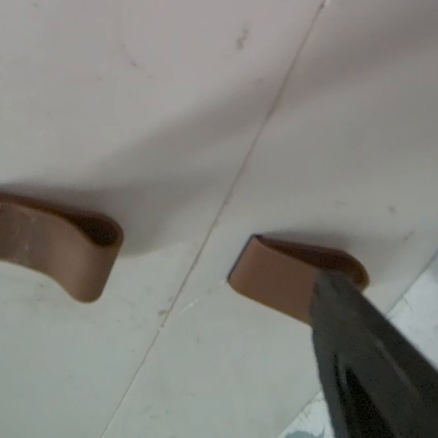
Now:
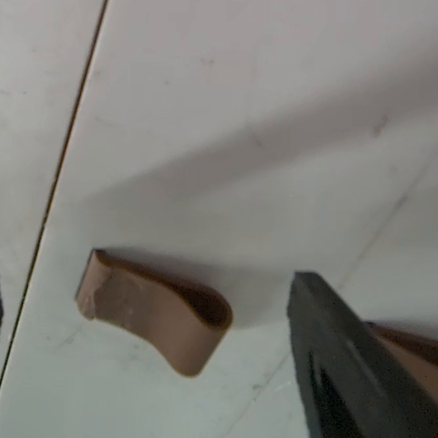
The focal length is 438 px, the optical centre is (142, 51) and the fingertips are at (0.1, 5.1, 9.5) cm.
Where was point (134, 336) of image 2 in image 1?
[34, 272]
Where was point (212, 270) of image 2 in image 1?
[102, 196]
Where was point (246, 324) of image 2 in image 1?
[143, 250]
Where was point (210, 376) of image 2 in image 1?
[116, 306]
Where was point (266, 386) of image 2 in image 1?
[172, 311]
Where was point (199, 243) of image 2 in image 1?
[86, 170]
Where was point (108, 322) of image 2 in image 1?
[6, 260]
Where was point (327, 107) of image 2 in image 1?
[194, 29]
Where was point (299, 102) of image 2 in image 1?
[168, 25]
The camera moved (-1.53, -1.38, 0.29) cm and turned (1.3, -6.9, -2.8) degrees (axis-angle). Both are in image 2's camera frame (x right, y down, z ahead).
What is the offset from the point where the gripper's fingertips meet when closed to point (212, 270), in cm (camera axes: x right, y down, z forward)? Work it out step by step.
Match in image 1: (102, 196)
Lens distortion: small
With the camera's turn undone = (102, 196) rotated by (-1.3, 6.9, 2.8) degrees = (147, 206)
Parallax in x = 147 - 212 = -65 px
Pixels from centre = 147 - 142 = 5 px
Depth = (focal length * move right - pixels from centre * move ahead) / parallax = (438 * (-1.53) - 5 * 0.29) / (-65) = (-670.14 - 1.45) / (-65) = -671.59 / (-65) = 10.3 cm
Right of the camera: about 1.6 cm
Down from the camera: about 4.8 cm
From the fingertips = (right, down, depth) - fingertips = (1.6, 4.8, 10.3) - (0.1, 5.1, 9.5) = (1.5, -0.3, 0.8) cm
Is that point where the fingertips would close? maybe
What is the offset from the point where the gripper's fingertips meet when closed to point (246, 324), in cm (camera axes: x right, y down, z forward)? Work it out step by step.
Match in image 1: (143, 250)
Lens distortion: small
With the camera's turn undone = (143, 250) rotated by (-1.3, 6.9, 2.8) degrees = (186, 265)
Parallax in x = 186 - 246 = -60 px
Pixels from centre = 186 - 142 = 44 px
Depth = (focal length * move right - pixels from centre * move ahead) / parallax = (438 * (-1.53) - 44 * 0.29) / (-60) = (-670.14 - 12.76) / (-60) = -682.9 / (-60) = 11.4 cm
Right of the camera: about 2.7 cm
Down from the camera: about 6.7 cm
From the fingertips = (right, down, depth) - fingertips = (2.7, 6.7, 11.4) - (0.1, 5.1, 9.5) = (2.6, 1.6, 1.9) cm
Is that point where the fingertips would close? no
